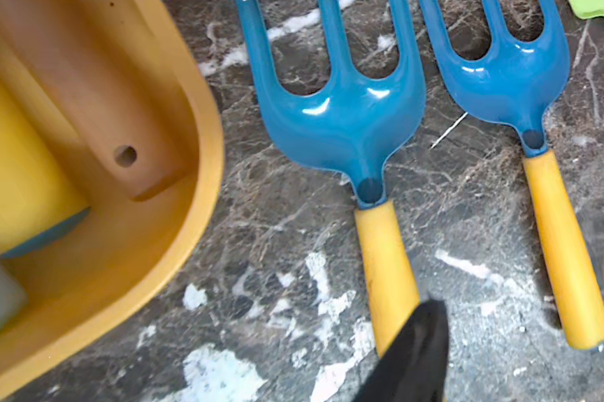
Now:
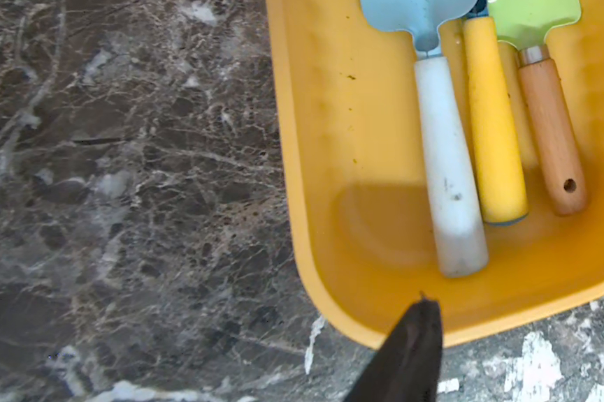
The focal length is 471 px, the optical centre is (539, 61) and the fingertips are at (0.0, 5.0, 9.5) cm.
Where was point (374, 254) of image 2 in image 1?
out of view
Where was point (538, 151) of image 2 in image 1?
[70, 119]
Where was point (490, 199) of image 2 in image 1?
out of view
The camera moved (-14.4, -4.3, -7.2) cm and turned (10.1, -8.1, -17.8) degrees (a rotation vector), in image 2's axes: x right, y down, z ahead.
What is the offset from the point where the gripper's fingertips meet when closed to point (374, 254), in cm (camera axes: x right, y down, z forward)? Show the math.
In image 1: out of view, so can't triangulate
Estimated depth ~ 23.7 cm
Right of the camera ~ -8.3 cm
Down from the camera ~ 9.1 cm
Offset = (right, down, depth) - fingertips = (-8.3, 9.1, 23.7) - (0.0, 5.0, 9.5) = (-8.3, 4.1, 14.2) cm
If I closed now, would that point be between the fingertips? no
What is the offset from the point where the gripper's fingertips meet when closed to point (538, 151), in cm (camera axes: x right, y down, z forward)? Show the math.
In image 1: (70, 119)
Lens distortion: small
With the camera's turn undone = (70, 119) rotated by (-10.1, 8.1, 17.8) degrees = (175, 69)
Shift in x = 175 - 538 = -363 px
Pixels from centre = 175 - 539 = -364 px
Depth = (focal length * move right - pixels from centre * move ahead) / shift = (471 * (-14.4) - (-364) * (-7.2)) / (-363) = (-6782.4 - 2620.8) / (-363) = -9403.2 / (-363) = 25.9 cm
Right of the camera ~ -0.1 cm
Down from the camera ~ 4.6 cm
Offset = (right, down, depth) - fingertips = (-0.1, 4.6, 25.9) - (0.0, 5.0, 9.5) = (-0.1, -0.4, 16.4) cm
If I closed now, would that point be between the fingertips? no
